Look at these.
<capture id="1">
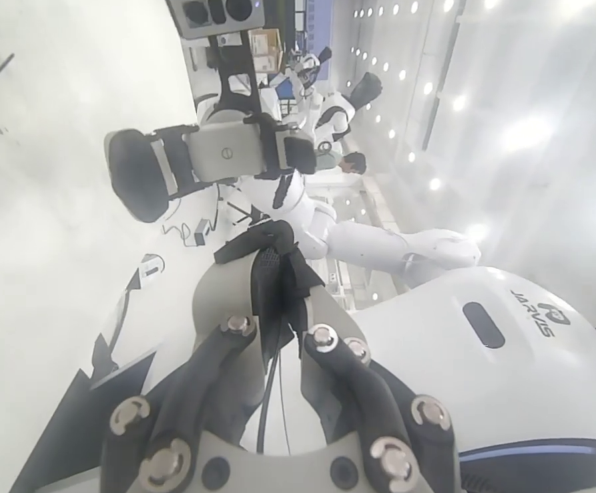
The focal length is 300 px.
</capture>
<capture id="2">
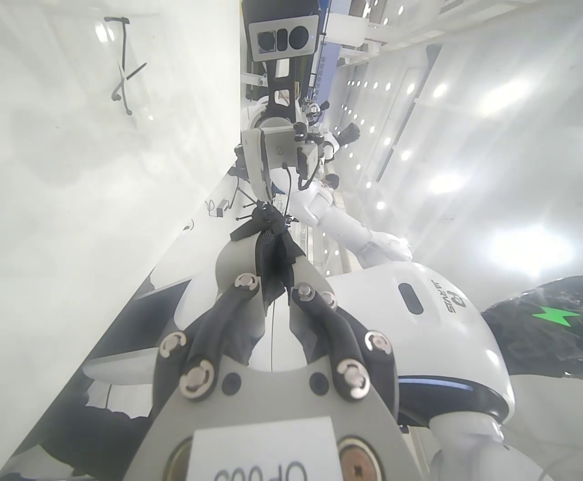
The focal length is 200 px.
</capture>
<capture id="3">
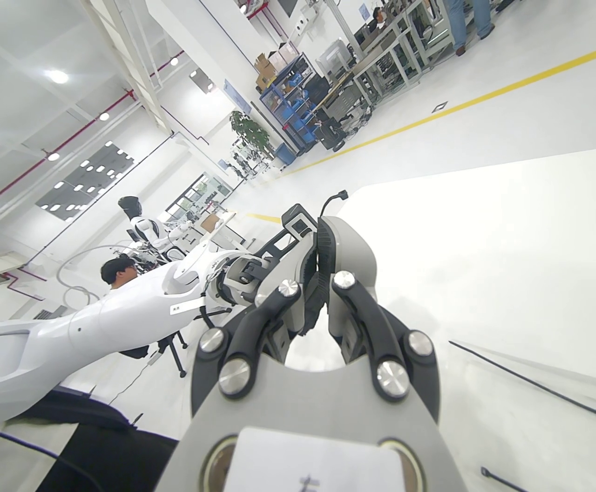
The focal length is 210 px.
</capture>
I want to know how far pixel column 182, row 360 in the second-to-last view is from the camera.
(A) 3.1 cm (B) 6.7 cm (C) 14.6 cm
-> (B) 6.7 cm
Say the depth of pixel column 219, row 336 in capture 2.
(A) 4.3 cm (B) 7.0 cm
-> (B) 7.0 cm
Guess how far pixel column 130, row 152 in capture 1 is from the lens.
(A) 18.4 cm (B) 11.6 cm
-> (A) 18.4 cm
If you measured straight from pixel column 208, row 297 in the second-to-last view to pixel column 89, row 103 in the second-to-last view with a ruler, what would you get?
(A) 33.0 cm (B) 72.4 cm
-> (A) 33.0 cm
